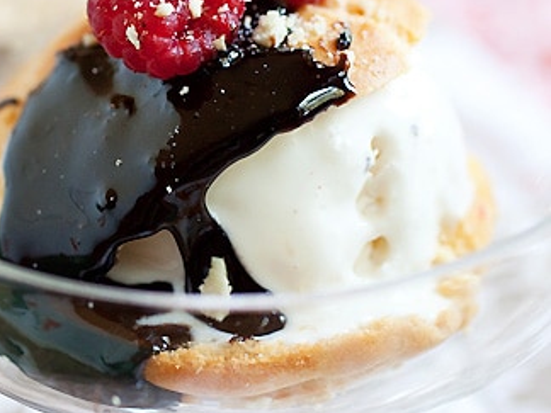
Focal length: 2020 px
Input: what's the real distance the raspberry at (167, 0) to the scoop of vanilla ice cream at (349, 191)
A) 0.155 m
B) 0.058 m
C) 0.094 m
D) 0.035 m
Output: D)
